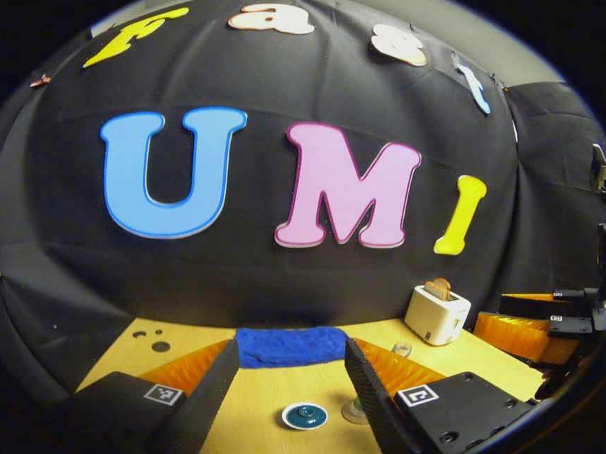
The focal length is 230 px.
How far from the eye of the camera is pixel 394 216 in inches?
21.36

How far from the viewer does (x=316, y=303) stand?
58.9cm

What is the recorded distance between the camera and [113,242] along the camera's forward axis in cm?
39.1

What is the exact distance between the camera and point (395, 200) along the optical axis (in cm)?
53.0

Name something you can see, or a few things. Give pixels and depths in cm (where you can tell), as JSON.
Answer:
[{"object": "blue towel", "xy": [291, 346], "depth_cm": 53.6}, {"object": "teacup", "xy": [304, 417]}, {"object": "water bottle", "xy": [358, 406]}, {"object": "white toaster", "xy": [436, 313], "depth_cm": 53.5}, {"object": "table", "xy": [267, 440]}]

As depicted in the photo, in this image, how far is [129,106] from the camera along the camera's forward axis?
1.053 feet

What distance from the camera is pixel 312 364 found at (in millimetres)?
478

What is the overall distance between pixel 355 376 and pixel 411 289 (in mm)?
664

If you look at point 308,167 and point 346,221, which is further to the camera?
point 346,221

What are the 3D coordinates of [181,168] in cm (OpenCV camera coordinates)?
(-24.1, -13.8, 38.9)

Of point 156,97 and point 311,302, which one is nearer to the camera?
point 156,97

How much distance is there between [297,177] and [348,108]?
23.5 centimetres

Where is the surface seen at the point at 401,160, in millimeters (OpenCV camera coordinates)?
(250, -192, 507)

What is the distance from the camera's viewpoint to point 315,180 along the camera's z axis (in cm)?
47.4

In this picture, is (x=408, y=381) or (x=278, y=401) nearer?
(x=408, y=381)

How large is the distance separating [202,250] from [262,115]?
14.07 inches

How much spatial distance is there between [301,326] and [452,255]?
1.855 feet

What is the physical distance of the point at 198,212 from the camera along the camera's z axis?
417 mm
